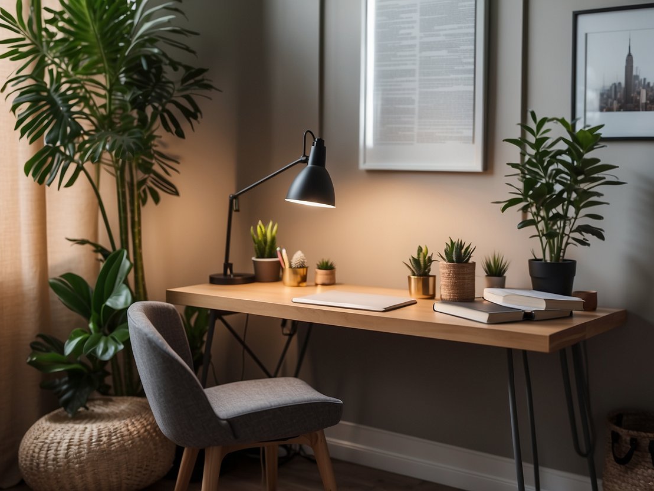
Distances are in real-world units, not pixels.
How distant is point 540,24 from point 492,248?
78 centimetres

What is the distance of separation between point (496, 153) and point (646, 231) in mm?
561

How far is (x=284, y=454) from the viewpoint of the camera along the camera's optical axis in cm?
295

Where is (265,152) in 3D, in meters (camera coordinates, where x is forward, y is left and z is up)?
(3.05, 0.26, 0.40)

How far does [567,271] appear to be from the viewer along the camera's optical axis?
2183 mm

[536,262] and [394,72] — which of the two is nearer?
[536,262]

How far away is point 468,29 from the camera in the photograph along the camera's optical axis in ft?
8.22

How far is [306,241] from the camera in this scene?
9.76ft

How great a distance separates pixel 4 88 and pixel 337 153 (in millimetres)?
1260

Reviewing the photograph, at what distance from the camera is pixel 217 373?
3252 mm

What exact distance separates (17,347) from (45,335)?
20 centimetres

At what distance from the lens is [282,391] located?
6.70ft

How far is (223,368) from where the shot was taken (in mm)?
3236

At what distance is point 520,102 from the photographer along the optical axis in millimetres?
2430

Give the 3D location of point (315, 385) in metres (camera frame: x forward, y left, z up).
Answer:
(2.99, 0.05, -0.59)

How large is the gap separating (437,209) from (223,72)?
3.90 ft

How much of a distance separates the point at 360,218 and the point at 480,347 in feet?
2.25

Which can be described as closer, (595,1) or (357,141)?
(595,1)

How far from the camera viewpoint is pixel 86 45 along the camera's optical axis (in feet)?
8.72

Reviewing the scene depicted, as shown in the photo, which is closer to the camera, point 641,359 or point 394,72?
point 641,359

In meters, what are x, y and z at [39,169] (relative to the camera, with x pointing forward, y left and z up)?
(2.59, 1.05, 0.28)
